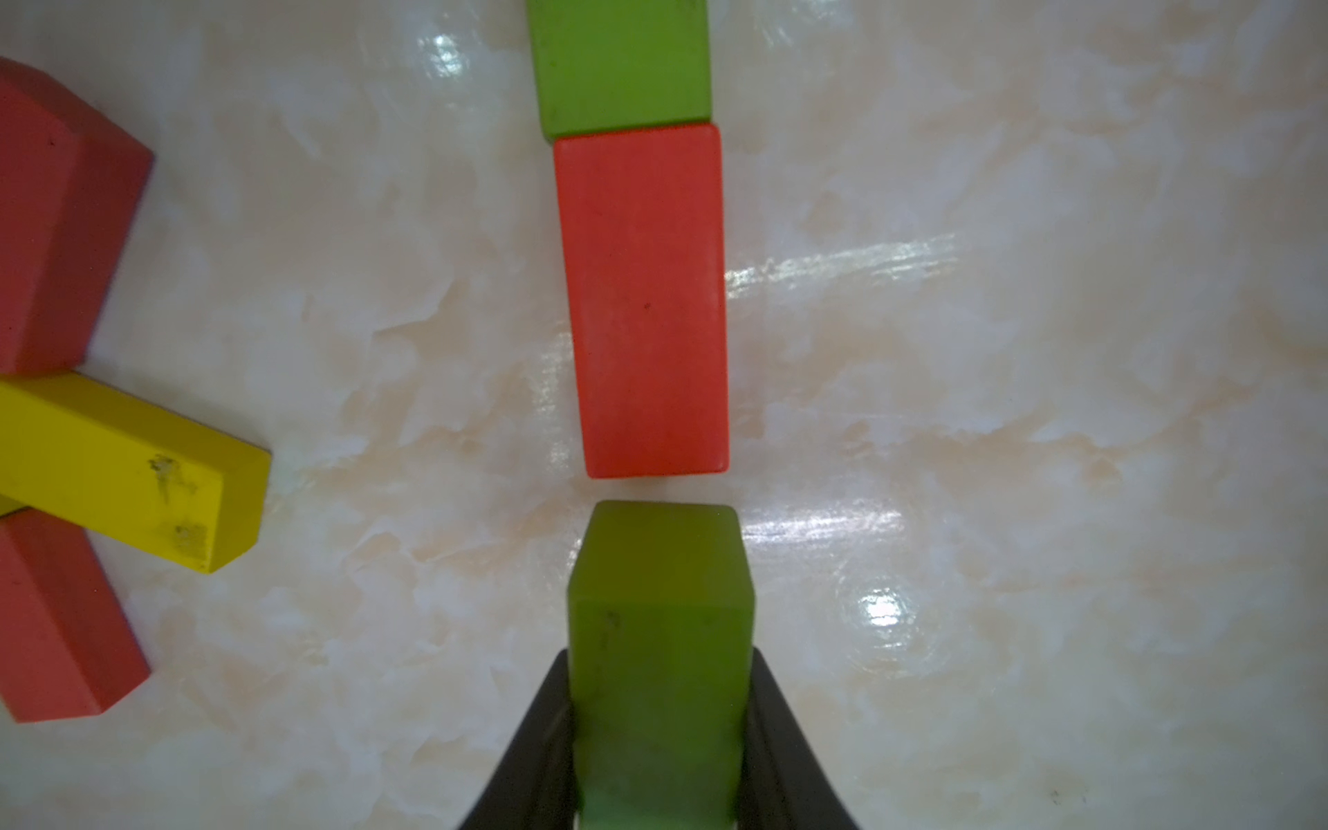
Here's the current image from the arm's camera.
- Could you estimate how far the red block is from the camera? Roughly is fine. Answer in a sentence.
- The camera sees the red block at a depth of 9 centimeters.
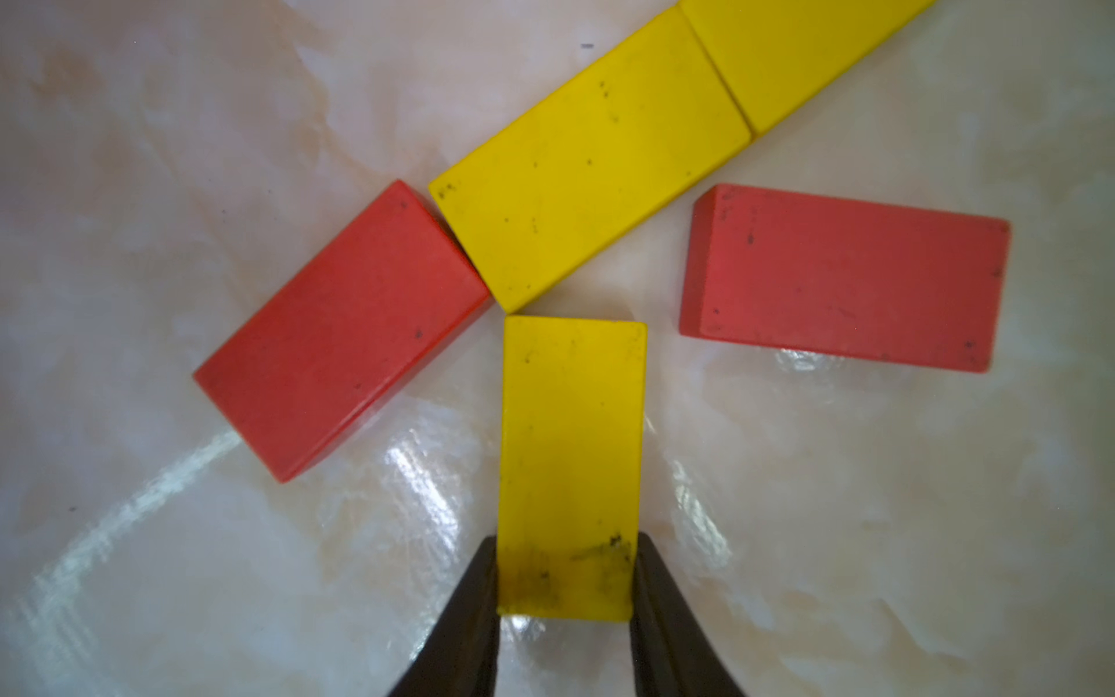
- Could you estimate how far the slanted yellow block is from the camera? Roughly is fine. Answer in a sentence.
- The camera sees the slanted yellow block at a depth of 8 centimeters.
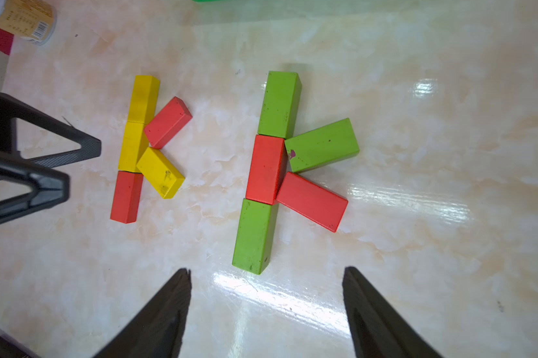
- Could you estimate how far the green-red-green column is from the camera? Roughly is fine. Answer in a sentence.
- The camera sees the green-red-green column at a depth of 20 centimeters.
